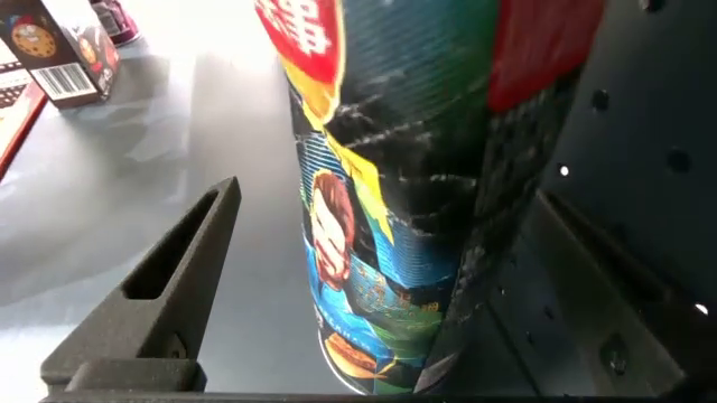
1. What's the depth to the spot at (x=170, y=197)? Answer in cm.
25.8 centimetres
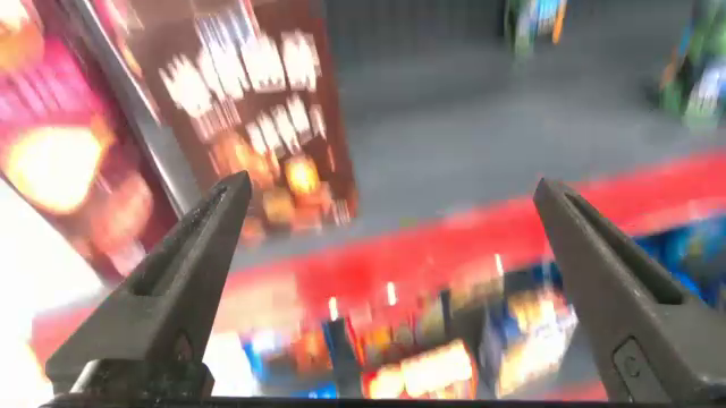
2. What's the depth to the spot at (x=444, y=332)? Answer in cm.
58.4 centimetres
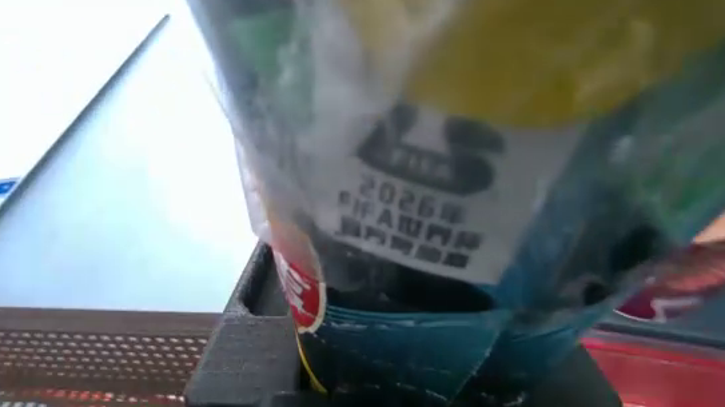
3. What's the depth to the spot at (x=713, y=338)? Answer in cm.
21.9 centimetres
